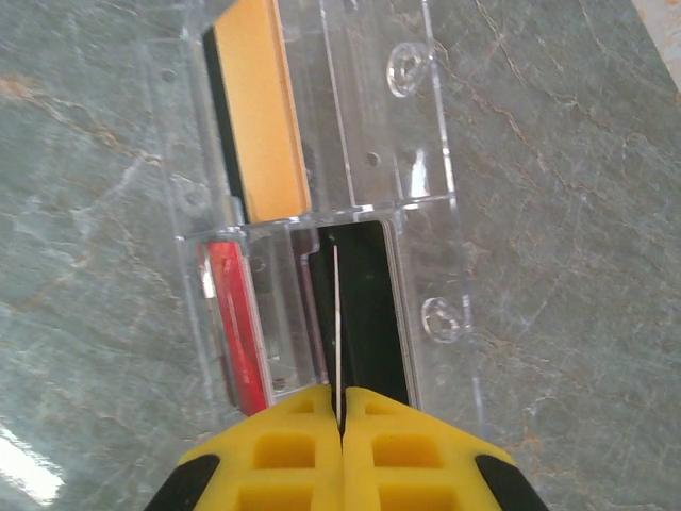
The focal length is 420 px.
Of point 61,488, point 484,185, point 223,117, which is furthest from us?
point 484,185

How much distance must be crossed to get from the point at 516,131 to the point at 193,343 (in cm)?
23.5

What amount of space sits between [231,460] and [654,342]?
1.186 ft

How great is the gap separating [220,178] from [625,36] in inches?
11.63

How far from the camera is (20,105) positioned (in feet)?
0.62

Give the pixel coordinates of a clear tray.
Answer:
(372, 117)

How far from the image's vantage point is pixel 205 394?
0.22m

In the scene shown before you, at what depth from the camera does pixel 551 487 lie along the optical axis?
29.4cm

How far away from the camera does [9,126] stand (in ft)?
0.62

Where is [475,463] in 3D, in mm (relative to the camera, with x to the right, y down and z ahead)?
(19, 31, 61)

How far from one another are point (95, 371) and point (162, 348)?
0.107 ft

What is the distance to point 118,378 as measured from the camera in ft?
0.68

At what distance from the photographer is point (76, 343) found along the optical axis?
0.662 ft

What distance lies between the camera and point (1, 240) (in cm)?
19.0

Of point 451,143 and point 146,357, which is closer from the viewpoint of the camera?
point 146,357

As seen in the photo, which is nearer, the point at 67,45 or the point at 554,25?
the point at 67,45

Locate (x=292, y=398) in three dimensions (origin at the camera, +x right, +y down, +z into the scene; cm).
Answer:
(-1.1, 2.9, 8.3)

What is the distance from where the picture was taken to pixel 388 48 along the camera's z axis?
236 millimetres
